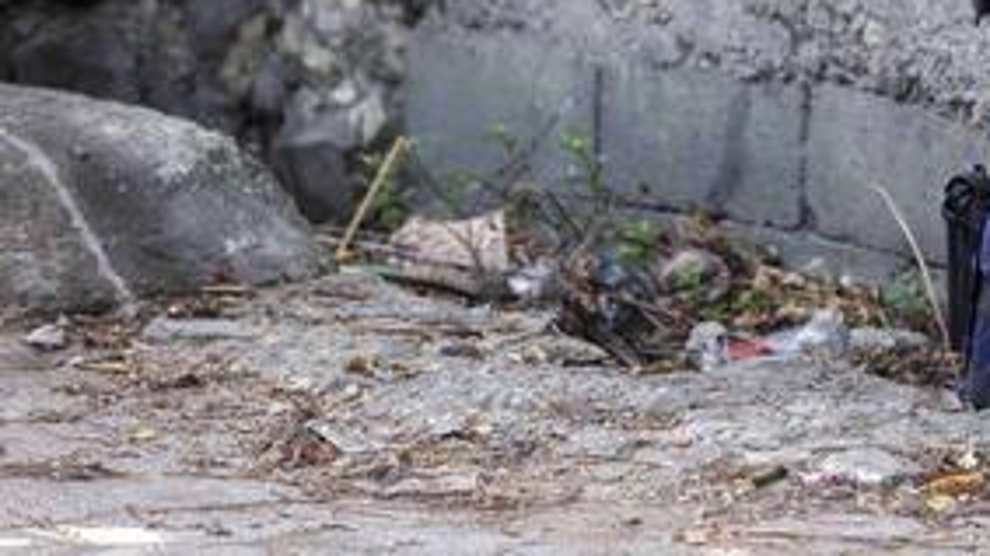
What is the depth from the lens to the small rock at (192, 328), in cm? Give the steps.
Opposite edges: (142, 330), (256, 330)
Actual size across the view ≈ 17.8 cm
Size in the image = 256 − 142 = 114 px
Focal length ≈ 7590 px
Distance = focal length × actual size ÷ size in the image = 7590 × 17.8 ÷ 114 = 1185.1 cm
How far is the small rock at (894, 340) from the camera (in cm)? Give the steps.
Opposite edges: (847, 342), (928, 338)
Actual size across the view ≈ 14.1 cm
Size in the image = √((928 − 847)² + (342 − 338)²) = 81 px
Distance = focal length × actual size ÷ size in the image = 7590 × 14.1 ÷ 81 = 1321.2 cm
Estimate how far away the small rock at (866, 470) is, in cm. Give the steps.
Opposite edges: (811, 461), (915, 474)
Actual size across the view ≈ 14.1 cm
Size in the image = √((915 − 811)² + (474 − 461)²) = 105 px
Distance = focal length × actual size ÷ size in the image = 7590 × 14.1 ÷ 105 = 1019.2 cm
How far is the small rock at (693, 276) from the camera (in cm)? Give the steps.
Opposite edges: (655, 273), (731, 273)
Actual size across the view ≈ 13.8 cm
Size in the image = 731 − 655 = 76 px
Distance = focal length × actual size ÷ size in the image = 7590 × 13.8 ÷ 76 = 1378.2 cm
